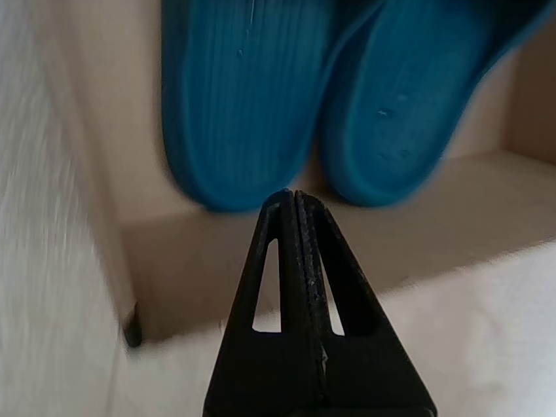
Estimate the distance that separates the surface at (255, 90) and the surface at (179, 245). Roughly is fine.

Approx. 4 inches

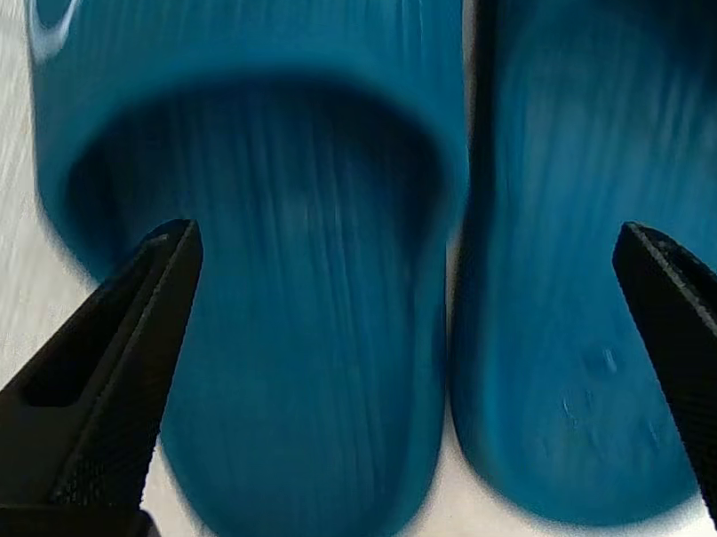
Estimate the distance that separates the surface at (629, 383) and the surface at (529, 213). Roughly is fine.

Approx. 3 inches

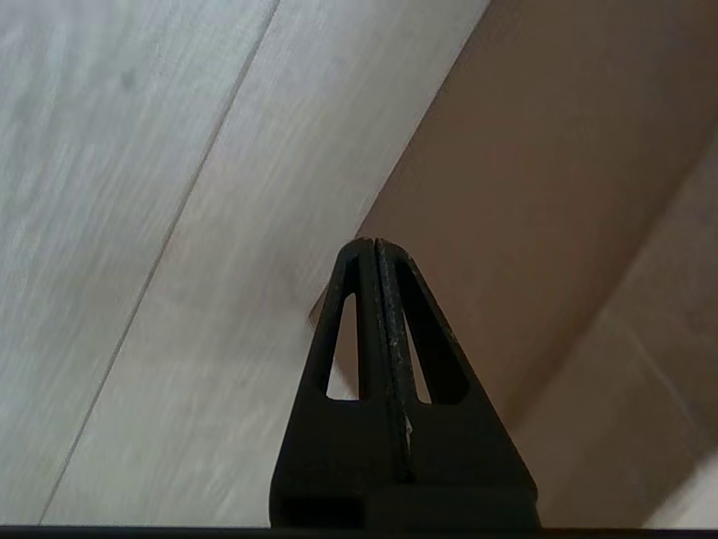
Estimate the distance that separates the surface at (307, 40) and the surface at (259, 218). Roughly is fine.

Approx. 3 inches

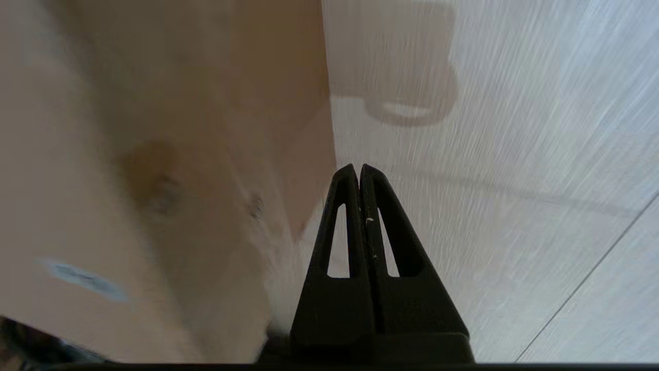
Estimate the distance that separates the surface at (543, 203) and the surface at (474, 309). Roughly is fine.

Approx. 6 inches

